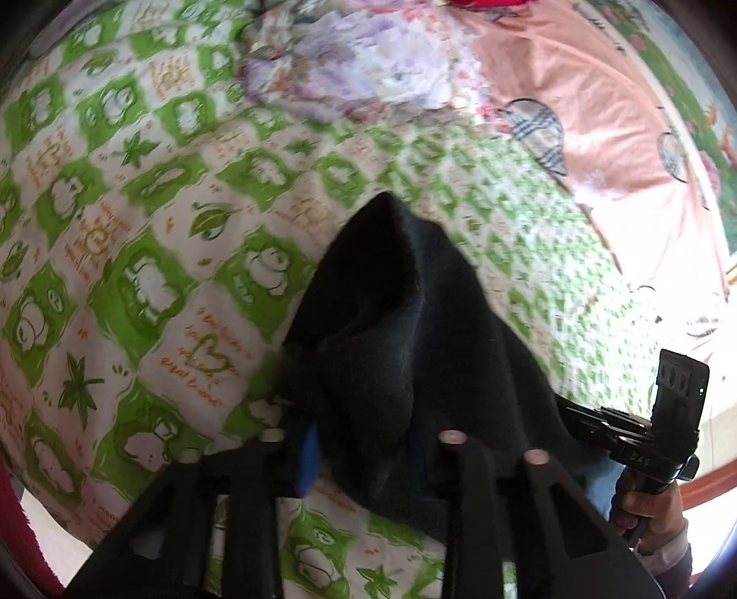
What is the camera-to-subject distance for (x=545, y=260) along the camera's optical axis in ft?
1.028

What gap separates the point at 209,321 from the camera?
10.4 centimetres

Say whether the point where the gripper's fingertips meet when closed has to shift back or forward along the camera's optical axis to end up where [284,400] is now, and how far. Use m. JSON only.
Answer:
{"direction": "back", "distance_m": 0.023}

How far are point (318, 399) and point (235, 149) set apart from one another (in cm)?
14.8

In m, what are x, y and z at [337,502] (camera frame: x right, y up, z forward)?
(-0.010, -0.083, 0.102)

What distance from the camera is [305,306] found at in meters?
0.123

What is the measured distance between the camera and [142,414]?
0.252 ft

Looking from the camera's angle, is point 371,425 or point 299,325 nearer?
point 371,425

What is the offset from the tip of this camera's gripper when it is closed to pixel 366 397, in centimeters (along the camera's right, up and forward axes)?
(0.2, 0.5, -3.8)

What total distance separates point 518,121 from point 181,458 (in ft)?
2.104

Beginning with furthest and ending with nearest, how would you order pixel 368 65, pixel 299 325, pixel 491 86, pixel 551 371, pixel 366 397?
pixel 491 86, pixel 551 371, pixel 368 65, pixel 299 325, pixel 366 397

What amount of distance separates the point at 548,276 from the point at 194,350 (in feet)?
1.215

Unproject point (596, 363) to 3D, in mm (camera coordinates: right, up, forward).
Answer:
(358, -81, 318)

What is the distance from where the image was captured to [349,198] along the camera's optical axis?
17.2cm

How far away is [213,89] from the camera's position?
0.445ft

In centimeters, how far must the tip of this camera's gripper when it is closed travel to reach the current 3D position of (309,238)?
7.8

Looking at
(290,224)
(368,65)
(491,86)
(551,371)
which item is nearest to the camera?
(290,224)

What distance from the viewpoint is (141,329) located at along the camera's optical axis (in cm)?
8.7

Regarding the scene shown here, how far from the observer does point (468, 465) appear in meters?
0.065

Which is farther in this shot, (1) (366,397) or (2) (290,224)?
(2) (290,224)

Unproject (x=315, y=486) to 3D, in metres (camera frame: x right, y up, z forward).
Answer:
(-0.020, -0.074, 0.102)

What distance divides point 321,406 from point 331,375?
0.55 inches

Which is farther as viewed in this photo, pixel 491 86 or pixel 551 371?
pixel 491 86

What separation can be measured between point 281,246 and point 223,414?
83mm

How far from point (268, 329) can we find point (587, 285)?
0.518 metres

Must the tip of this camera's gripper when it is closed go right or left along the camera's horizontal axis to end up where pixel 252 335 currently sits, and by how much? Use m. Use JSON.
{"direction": "left", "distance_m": 0.046}

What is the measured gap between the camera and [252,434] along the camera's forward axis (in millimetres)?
97
